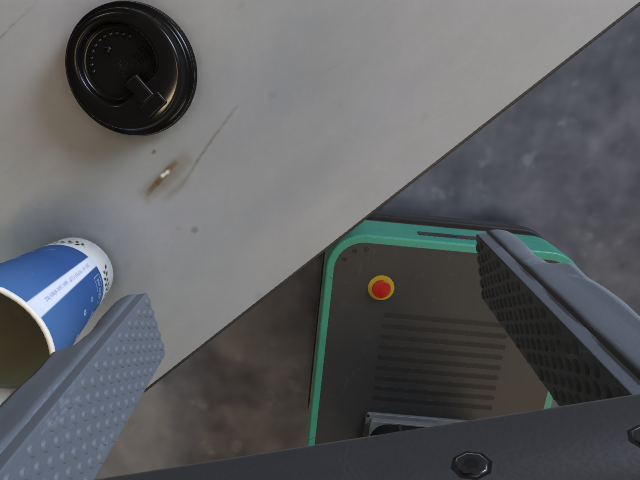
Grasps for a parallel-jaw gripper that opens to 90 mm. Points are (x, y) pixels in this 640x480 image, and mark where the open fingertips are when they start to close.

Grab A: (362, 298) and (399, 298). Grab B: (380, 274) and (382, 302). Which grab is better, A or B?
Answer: B

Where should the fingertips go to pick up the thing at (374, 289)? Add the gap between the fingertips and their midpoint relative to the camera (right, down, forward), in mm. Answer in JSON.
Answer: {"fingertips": [[365, 292], [396, 284]], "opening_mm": 58, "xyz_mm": [111, 88, 983]}

